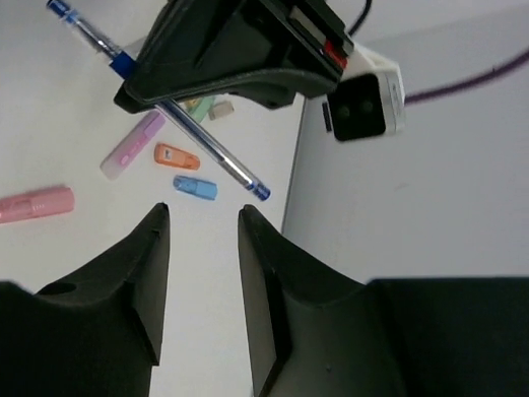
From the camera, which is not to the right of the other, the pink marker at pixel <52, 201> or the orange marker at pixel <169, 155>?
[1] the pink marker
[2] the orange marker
1
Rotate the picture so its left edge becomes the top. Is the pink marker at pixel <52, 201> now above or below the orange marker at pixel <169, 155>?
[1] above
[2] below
1
